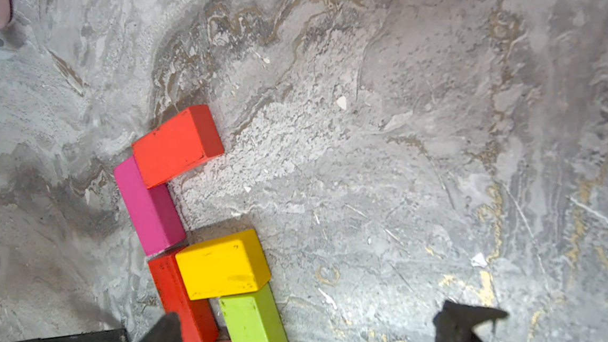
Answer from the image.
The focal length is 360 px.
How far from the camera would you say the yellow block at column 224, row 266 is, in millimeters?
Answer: 208 mm, roughly.
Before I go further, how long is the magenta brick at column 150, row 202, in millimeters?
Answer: About 60 mm, I think.
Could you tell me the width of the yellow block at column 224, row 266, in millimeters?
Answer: Around 32 mm across.
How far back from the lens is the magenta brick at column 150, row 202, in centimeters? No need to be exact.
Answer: Maybe 23 cm.
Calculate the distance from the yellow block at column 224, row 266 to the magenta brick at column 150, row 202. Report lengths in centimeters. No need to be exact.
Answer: It's about 7 cm.
